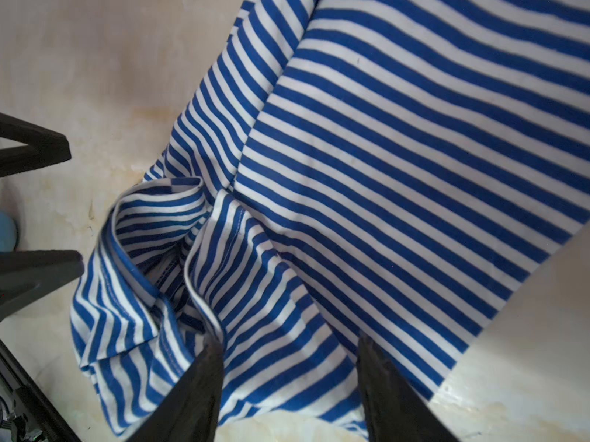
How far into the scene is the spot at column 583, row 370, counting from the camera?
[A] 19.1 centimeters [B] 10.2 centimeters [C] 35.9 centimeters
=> B
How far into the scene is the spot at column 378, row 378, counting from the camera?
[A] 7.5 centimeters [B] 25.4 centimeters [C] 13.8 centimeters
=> A
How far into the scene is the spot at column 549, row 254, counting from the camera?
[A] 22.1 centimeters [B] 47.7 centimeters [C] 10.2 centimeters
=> C
